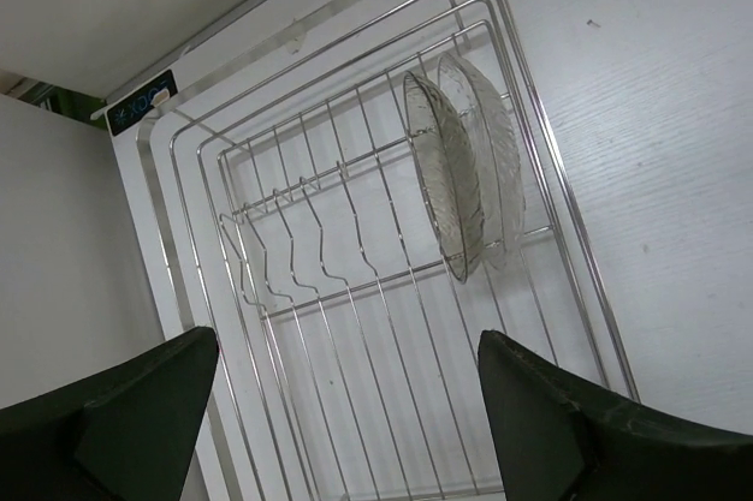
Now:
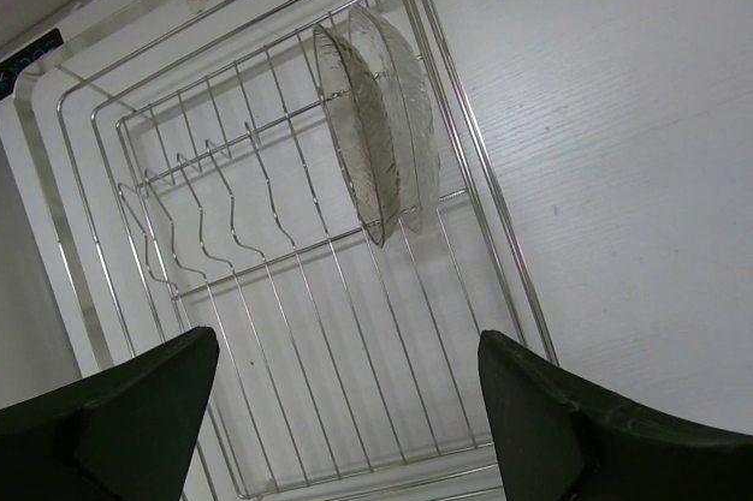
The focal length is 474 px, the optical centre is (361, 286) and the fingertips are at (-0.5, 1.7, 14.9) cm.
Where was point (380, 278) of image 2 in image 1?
[459, 308]
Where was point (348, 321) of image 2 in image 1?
[425, 348]
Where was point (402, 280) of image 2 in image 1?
[481, 312]
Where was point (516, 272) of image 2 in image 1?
[599, 310]
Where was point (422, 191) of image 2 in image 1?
[506, 228]
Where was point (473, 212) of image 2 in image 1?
[556, 247]
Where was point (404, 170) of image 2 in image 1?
[488, 204]
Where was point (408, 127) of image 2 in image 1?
[493, 164]
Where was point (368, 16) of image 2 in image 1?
[458, 66]
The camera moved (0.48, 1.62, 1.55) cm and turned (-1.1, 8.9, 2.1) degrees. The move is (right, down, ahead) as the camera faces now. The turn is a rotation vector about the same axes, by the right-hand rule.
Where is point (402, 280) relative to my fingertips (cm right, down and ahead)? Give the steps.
Match in image 1: (481, 312)
Lens distortion: small
With the camera's turn undone = (481, 312) rotated by (1.1, -8.9, -2.1) degrees = (406, 299)
Shift in y = 299 - 280 = 19 px
Pixels from centre = 299 - 286 = 13 px
Depth = (focal length × move down - pixels from centre × move ahead) / shift = (474 × 1.62 - 13 × 1.55) / 19 = (767.88 - 20.15) / 19 = 747.73 / 19 = 39.4 cm
Right of the camera = (x - centre x) × depth / focal length = (402 - 361) × 39.4 / 474 = 3.4 cm
Down from the camera = (y - centre y) × depth / focal length = (280 - 286) × 39.4 / 474 = -0.5 cm
From the fingertips = (right, down, depth) - fingertips = (3.4, -0.5, 39.4) - (-0.5, 1.7, 14.9) = (3.9, -2.2, 24.5) cm
Between the fingers? no
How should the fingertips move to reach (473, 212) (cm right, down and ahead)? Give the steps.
Match in image 1: (556, 247)
Lens distortion: small
With the camera's turn undone = (556, 247) rotated by (1.1, -8.9, -2.1) degrees = (473, 234)
Shift in y = 234 - 212 = 22 px
Pixels from centre = 234 - 286 = -52 px
Depth = (focal length × move down - pixels from centre × move ahead) / shift = (474 × 1.62 - (-52) × 1.55) / 22 = (767.88 - (-80.6)) / 22 = 848.48 / 22 = 38.6 cm
Right of the camera = (x - centre x) × depth / focal length = (473 - 361) × 38.6 / 474 = 9.1 cm
Down from the camera = (y - centre y) × depth / focal length = (212 - 286) × 38.6 / 474 = -6.0 cm
From the fingertips = (right, down, depth) - fingertips = (9.1, -6.0, 38.6) - (-0.5, 1.7, 14.9) = (9.6, -7.7, 23.7) cm
Between the fingers? no
